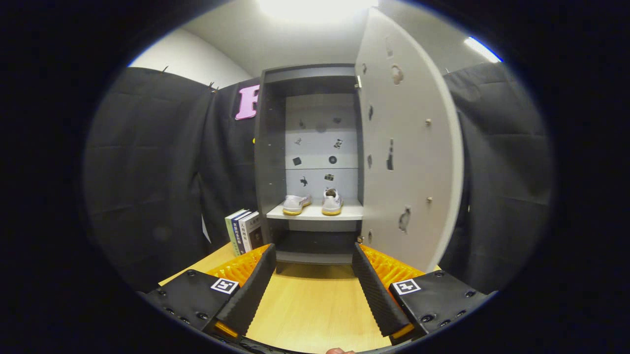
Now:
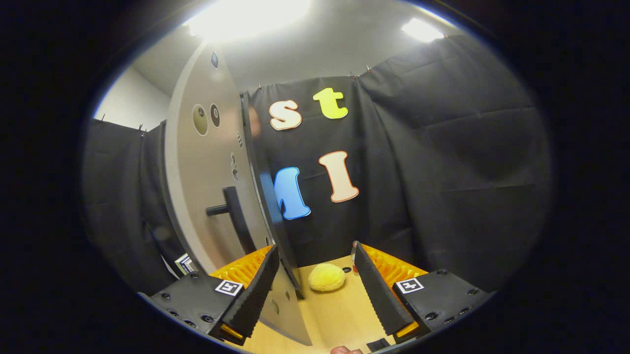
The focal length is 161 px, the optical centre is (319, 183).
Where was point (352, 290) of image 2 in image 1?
hidden
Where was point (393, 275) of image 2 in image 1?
on the gripper
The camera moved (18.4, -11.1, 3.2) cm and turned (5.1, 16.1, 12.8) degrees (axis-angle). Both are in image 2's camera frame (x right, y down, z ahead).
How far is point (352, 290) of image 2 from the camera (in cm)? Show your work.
Match in image 1: hidden, so can't triangulate
Depth by eye ≈ 51.3 cm
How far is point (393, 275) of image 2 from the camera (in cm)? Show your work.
Match in image 1: it moves with the camera, so can't triangulate
Depth by eye ≈ 8.5 cm
